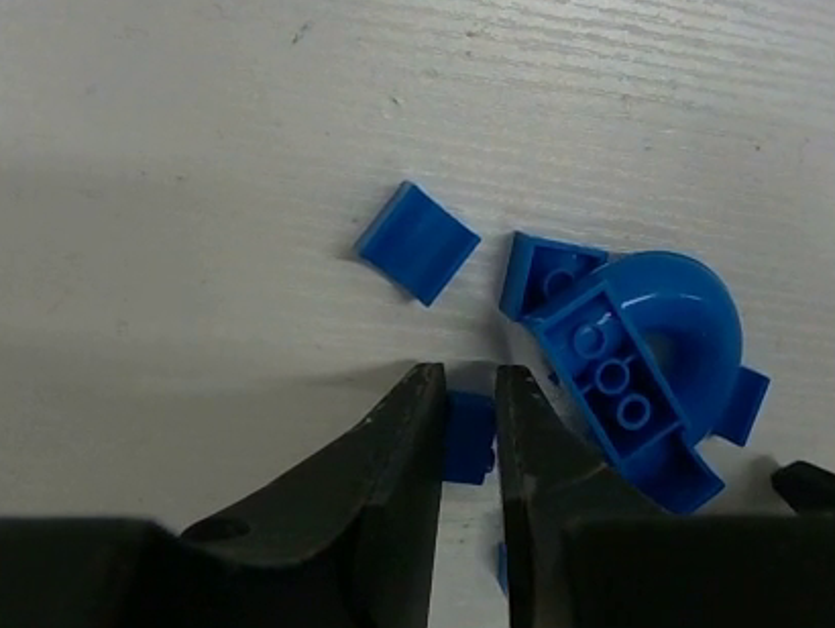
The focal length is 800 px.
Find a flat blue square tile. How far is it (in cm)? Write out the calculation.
Pixel: (418, 241)
Edge pixels: (377, 214), (454, 273)
Span in the image = sqrt((454 - 377)**2 + (273 - 214)**2) = 97 px
Actual span ~ 1.7 cm
Depth = focal length * actual span / span in the image = 800 * 1.7 / 97 = 14.0 cm
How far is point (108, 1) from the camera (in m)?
0.126
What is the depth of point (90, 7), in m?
0.125
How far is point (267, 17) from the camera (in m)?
0.132
